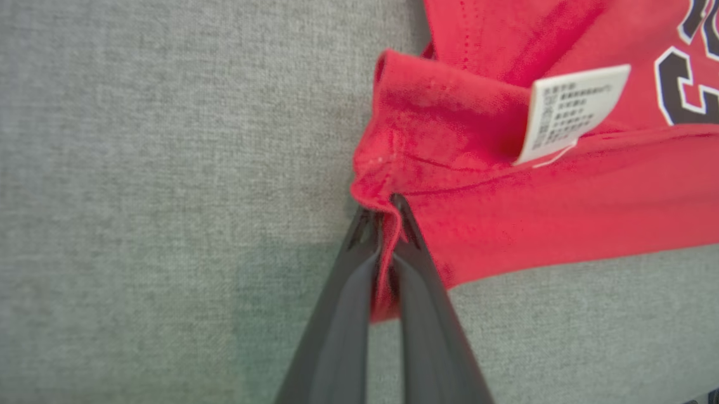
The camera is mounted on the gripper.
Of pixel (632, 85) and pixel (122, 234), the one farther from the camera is pixel (632, 85).
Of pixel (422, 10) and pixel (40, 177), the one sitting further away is pixel (422, 10).
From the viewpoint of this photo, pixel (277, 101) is 0.093 m away.
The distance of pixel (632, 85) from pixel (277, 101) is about 0.150 m.
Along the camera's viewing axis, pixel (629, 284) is 0.121 m out.
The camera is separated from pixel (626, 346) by 0.121 m.
